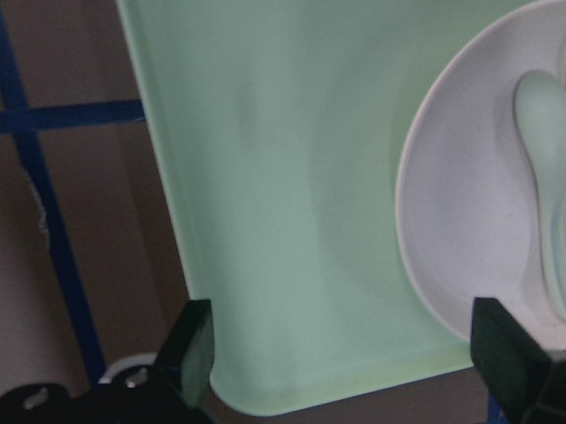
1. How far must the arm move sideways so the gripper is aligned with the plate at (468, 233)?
Right by 7.9 centimetres.
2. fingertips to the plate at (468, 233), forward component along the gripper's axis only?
11.4 centimetres.
